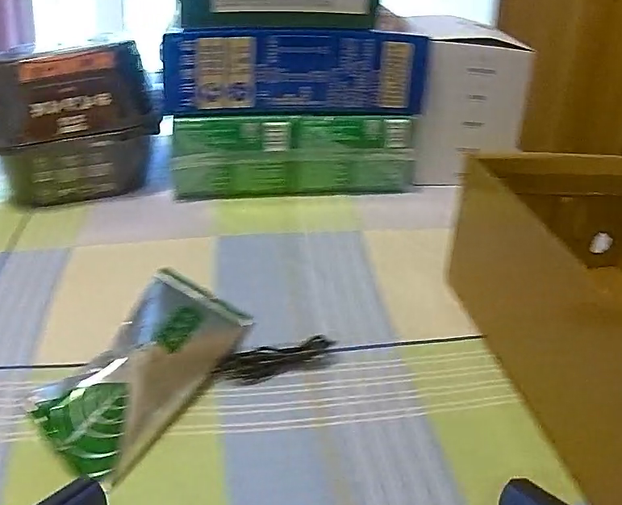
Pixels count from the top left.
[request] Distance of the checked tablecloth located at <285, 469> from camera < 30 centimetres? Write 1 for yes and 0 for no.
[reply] 0
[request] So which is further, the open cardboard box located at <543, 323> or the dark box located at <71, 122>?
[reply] the dark box
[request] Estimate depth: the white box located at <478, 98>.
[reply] approx. 66.6 centimetres
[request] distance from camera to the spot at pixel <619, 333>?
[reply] approx. 30.9 centimetres
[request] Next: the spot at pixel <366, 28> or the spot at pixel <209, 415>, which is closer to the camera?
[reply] the spot at pixel <209, 415>
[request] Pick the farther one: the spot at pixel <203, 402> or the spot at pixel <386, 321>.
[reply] the spot at pixel <386, 321>
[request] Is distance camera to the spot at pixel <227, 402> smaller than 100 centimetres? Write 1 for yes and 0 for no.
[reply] 1
